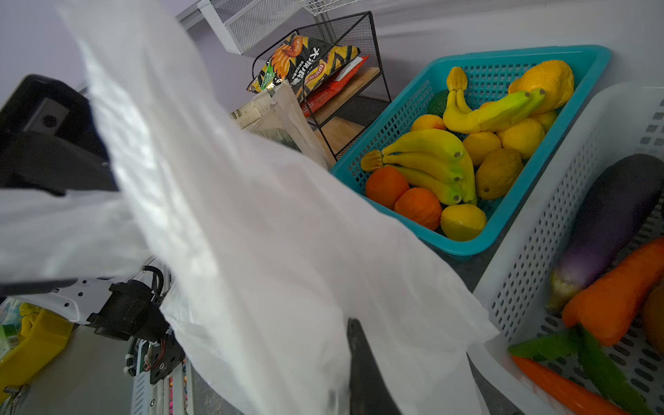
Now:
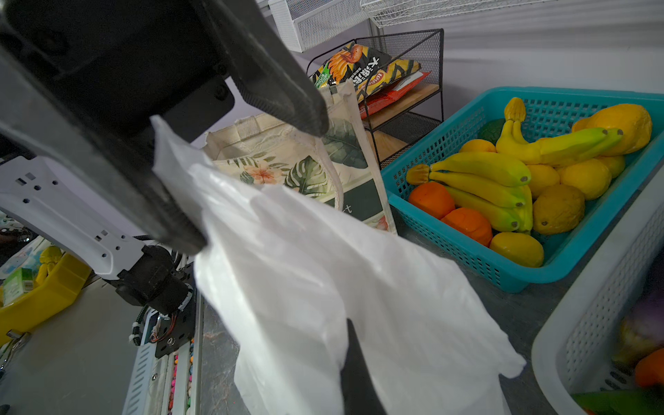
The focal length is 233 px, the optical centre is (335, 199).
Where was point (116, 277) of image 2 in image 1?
[87, 322]
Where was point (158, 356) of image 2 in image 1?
[153, 382]
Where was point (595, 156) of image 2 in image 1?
[527, 116]
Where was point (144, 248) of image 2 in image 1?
[112, 287]
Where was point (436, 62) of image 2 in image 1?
[372, 44]
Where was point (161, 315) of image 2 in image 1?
[151, 343]
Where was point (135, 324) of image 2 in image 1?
[128, 356]
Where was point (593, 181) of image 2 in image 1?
[528, 140]
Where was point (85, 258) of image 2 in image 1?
[52, 309]
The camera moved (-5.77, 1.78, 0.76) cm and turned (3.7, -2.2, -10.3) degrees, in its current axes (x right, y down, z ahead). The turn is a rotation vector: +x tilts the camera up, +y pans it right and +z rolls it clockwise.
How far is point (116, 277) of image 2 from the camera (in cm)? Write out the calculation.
Match in image 1: (87, 322)
Lens distortion: small, but non-square pixels can throw off triangulation
Estimated depth ≈ 37.7 cm
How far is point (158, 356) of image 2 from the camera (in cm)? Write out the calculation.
Match in image 1: (153, 382)
Lens distortion: small, but non-square pixels can throw off triangulation
Estimated depth ≈ 42.2 cm
